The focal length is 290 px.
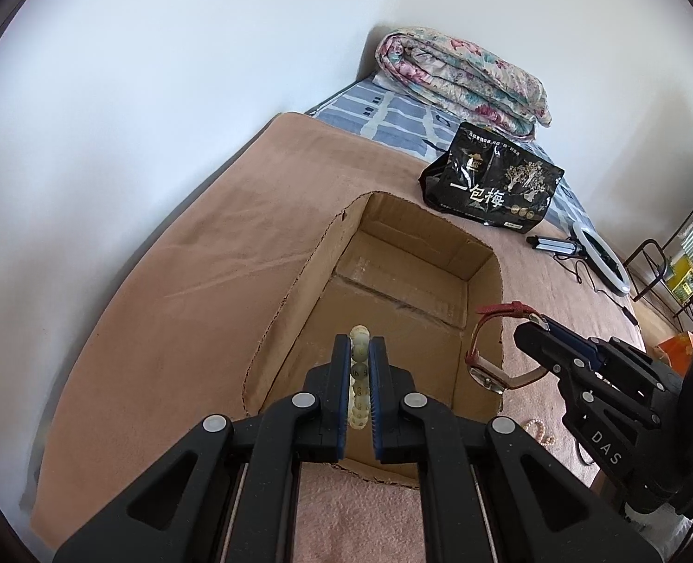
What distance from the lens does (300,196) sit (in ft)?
1.175

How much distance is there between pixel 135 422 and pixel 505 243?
0.543 m

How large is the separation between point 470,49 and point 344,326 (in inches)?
42.24

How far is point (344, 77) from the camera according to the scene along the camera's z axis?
29.22 inches

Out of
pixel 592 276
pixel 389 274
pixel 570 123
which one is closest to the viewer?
pixel 389 274

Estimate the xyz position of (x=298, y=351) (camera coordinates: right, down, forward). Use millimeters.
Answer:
(-40, 59, 235)

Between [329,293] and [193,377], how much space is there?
0.487 feet

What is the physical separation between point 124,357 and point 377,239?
0.299 m

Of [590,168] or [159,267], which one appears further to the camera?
[590,168]

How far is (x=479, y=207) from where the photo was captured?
1.376ft

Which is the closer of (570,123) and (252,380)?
(252,380)

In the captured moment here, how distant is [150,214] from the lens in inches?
10.31

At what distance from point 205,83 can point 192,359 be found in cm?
29.7

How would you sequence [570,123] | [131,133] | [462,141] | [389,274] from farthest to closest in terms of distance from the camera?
[570,123] → [462,141] → [389,274] → [131,133]

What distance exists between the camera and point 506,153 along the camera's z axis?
0.354 meters

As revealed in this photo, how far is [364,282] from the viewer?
0.293 meters

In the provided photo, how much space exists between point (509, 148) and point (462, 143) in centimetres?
8.1

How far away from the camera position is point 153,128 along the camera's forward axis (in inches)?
8.15

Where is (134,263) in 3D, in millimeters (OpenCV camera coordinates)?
(-241, -18, 259)

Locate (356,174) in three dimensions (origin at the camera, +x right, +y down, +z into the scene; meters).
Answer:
(0.015, -0.168, 0.427)

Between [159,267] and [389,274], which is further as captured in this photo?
[389,274]

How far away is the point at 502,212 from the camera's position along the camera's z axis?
0.423 m

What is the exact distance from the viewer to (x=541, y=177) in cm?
38.0
